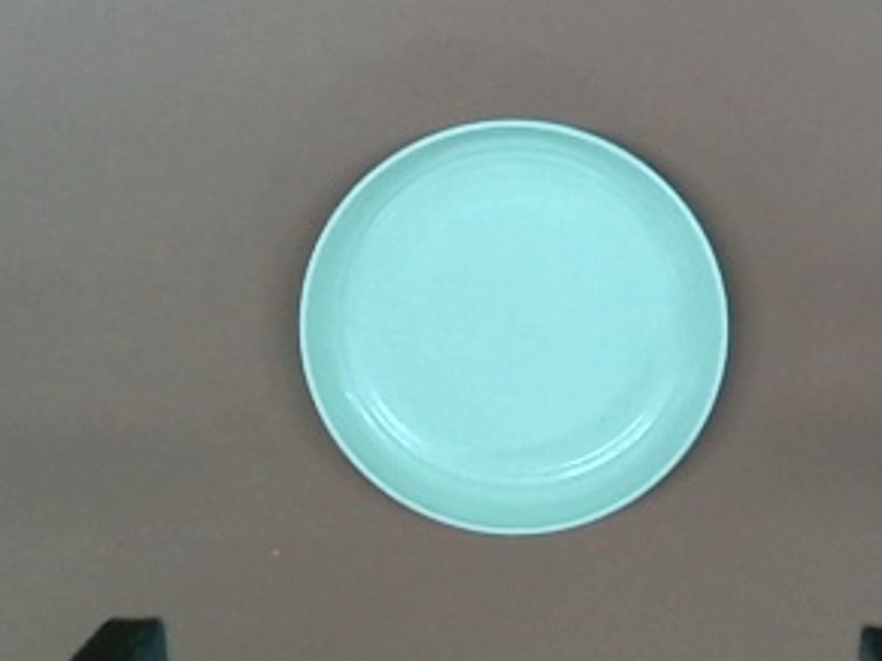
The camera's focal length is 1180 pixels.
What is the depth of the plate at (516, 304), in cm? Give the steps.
Physical span ≈ 19.8 cm
Edges: (301, 327), (725, 327)
Apparent span = 725 − 301 = 424 px
Depth = focal length × physical span ÷ apparent span = 1180 × 19.8 ÷ 424 = 55.1 cm
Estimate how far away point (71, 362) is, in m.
0.57
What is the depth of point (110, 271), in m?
0.56
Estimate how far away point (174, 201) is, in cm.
55.9
